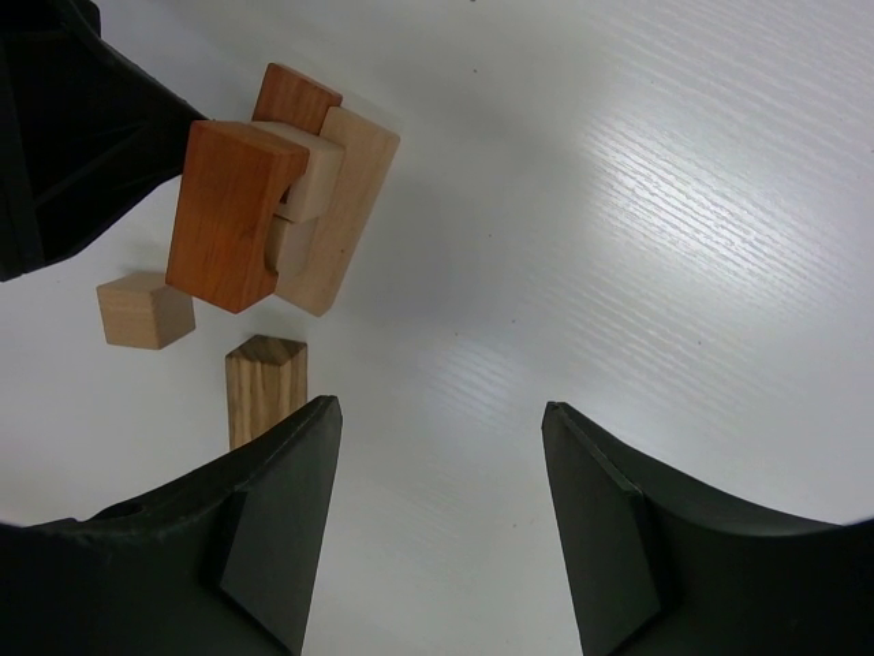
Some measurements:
What's the approach distance from the fingertips to the small tan cube at <146, 315>? Answer in a sentence.
The along-axis distance from the fingertips to the small tan cube at <146, 315> works out to 9.2 cm.

sideways offset the tan block at <307, 198> vs gripper
Answer in a sentence.
The lateral move that lines the hand up with the tan block at <307, 198> is 5.0 cm to the left.

what sideways move puts the gripper in line with the small tan cube at <146, 315>? Answer in a sentence.
The arm's lateral step to align the jaws with the small tan cube at <146, 315> is 13.8 cm to the left.

how far till the fingertips are even with the tan block at <307, 198>
Answer in a sentence.
Along the tool axis, the tan block at <307, 198> sits beyond the tool tip by 9.4 cm.

